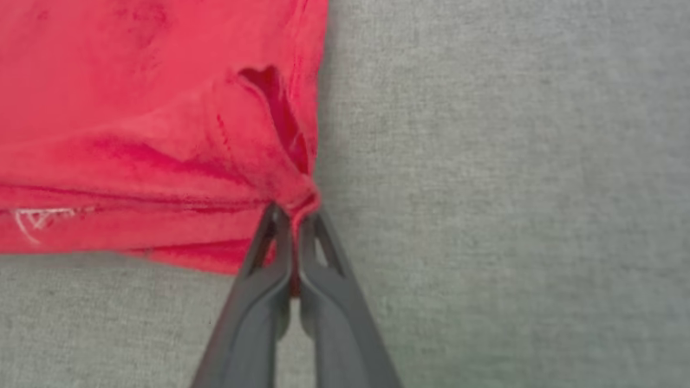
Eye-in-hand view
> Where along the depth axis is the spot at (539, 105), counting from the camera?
Approx. 16.4 centimeters.
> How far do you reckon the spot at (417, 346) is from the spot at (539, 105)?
Approx. 9.8 centimeters.
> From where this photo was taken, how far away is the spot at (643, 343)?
Approx. 13.3 centimeters.
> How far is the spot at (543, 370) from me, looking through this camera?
Approx. 13.2 centimeters.
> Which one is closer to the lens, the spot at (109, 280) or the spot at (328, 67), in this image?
The spot at (109, 280).
